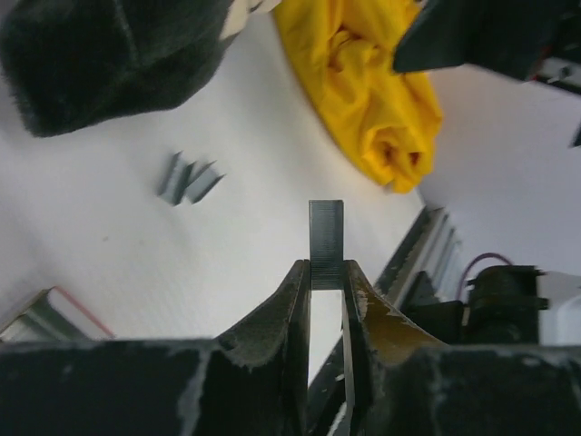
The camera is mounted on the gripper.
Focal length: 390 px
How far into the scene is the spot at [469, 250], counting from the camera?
about 70.7 centimetres
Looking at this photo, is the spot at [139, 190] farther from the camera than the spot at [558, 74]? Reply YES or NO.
YES
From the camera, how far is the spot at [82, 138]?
about 23.2 centimetres
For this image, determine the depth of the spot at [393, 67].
about 18.2 centimetres
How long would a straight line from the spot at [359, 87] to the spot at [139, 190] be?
about 25.2 centimetres
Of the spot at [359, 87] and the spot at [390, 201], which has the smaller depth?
the spot at [359, 87]
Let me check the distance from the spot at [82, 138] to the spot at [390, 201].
about 38.7 centimetres
